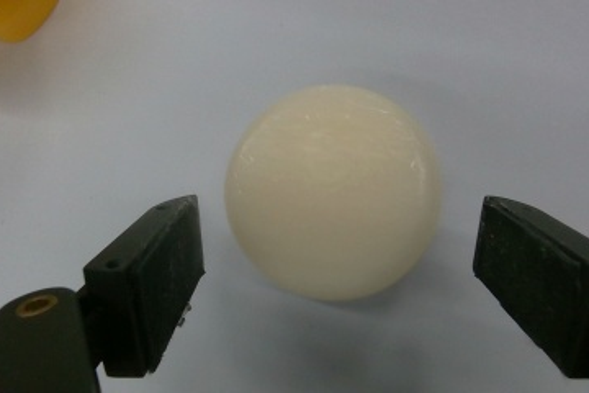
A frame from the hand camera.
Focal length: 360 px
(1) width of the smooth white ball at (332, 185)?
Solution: 6 cm
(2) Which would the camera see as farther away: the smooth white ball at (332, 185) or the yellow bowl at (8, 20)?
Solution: The yellow bowl
